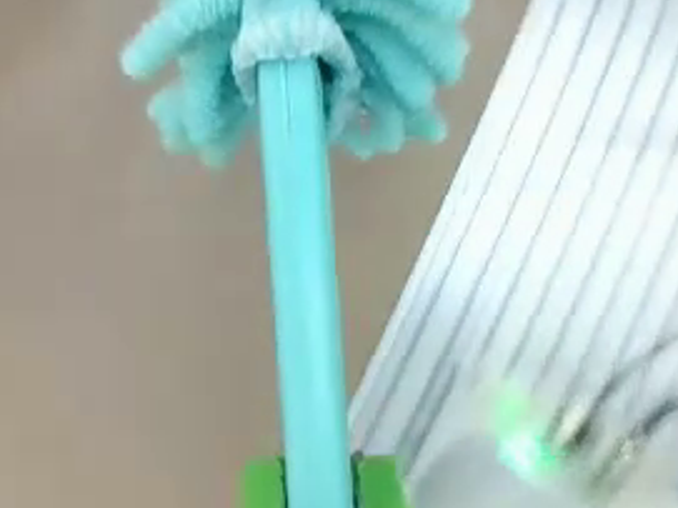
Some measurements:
Depth-wise, point (546, 143) or point (138, 291): which comes first? Reply in plain English. -> Point (138, 291) sits closer.
i need the depth for point (596, 501)
No need to be exact. Reply in plain English. -> The depth is 29 in.
What's the straight distance from point (531, 439) over to point (641, 304)? No need to be exact. Reply in plain English. -> Just about 6 in.
Point (641, 304) — depth? No need to be exact. Reply in plain English. -> 32 in or so.
Point (33, 38) and point (644, 321): which is further from the camera? Reply in plain English. -> Point (644, 321) is further.
What's the depth to point (531, 439)? No need to be exact. Reply in plain English. -> Roughly 30 in from the viewpoint.
